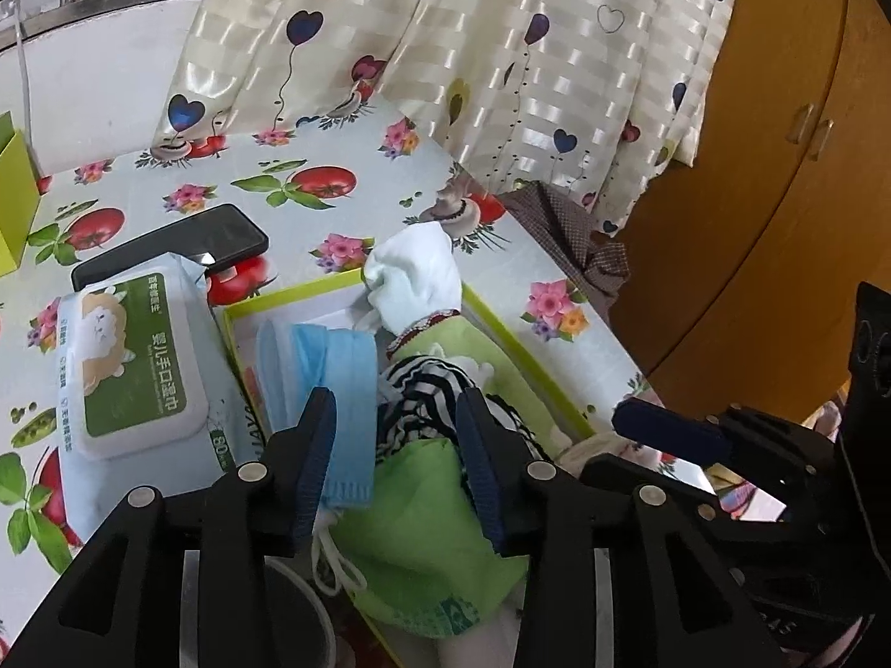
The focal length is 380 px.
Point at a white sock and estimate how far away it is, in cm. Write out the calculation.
Position in the image: (417, 270)
Edge pixels: (367, 295), (455, 259)
Size in the image = √((455 − 367)² + (295 − 259)²) = 95 px
True size ≈ 5.9 cm
Distance = focal length × true size / size in the image = 380 × 5.9 / 95 = 23.6 cm
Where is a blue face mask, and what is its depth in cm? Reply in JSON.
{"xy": [333, 376], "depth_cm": 15.6}
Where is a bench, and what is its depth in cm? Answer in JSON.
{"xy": [296, 159], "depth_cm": 41.6}
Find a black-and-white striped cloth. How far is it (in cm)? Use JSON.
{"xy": [426, 401], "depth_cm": 18.4}
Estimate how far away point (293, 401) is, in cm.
14.5
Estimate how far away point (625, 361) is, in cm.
25.0
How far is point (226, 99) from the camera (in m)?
0.371
